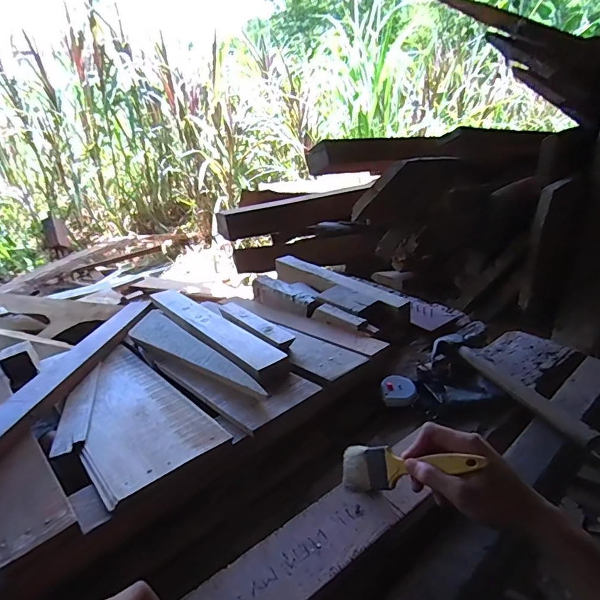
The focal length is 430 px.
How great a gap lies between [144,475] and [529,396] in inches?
20.97

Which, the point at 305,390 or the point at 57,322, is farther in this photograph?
the point at 57,322

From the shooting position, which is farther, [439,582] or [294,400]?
[294,400]

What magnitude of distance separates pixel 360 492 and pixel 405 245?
1261 millimetres

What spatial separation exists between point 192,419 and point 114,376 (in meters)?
0.212

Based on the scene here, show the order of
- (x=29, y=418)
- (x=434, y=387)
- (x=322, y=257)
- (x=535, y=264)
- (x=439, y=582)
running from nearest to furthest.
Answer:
1. (x=439, y=582)
2. (x=29, y=418)
3. (x=434, y=387)
4. (x=535, y=264)
5. (x=322, y=257)

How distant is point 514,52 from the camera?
3.829 ft

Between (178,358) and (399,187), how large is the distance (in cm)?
117.1

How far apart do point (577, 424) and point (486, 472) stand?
246 millimetres

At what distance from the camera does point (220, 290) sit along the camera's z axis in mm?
2484

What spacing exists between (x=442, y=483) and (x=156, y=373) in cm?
48.4

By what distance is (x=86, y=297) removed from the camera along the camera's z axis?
5.964 feet

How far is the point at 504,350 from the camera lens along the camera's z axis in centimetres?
76.8

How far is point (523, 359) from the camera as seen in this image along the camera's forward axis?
0.730 m

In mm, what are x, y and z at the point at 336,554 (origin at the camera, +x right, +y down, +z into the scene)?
(38, 258, 427)

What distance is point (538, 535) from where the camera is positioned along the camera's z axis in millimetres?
381

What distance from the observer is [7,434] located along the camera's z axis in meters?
0.528

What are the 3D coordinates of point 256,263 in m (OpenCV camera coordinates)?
(-0.187, -0.156, 1.851)

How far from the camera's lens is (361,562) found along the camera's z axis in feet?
1.414

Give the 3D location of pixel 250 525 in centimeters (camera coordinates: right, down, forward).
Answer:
(-6.2, 28.6, 53.7)

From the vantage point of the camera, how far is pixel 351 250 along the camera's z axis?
2084mm

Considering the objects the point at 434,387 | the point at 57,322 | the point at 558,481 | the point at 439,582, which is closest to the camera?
the point at 439,582

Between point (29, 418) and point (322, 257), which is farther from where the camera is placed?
point (322, 257)
